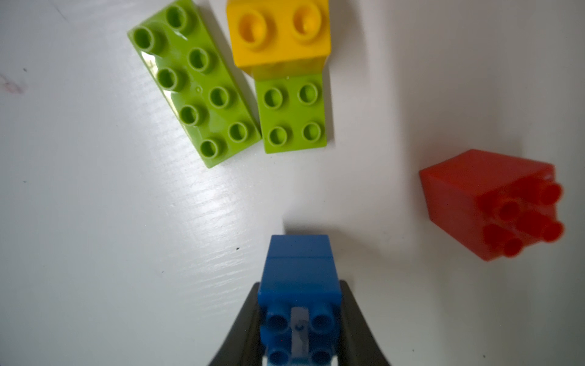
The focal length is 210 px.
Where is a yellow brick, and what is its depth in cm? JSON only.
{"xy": [279, 31], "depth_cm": 6.7}
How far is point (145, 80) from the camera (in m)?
0.100
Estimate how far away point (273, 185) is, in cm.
11.7
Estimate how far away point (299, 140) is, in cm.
10.2
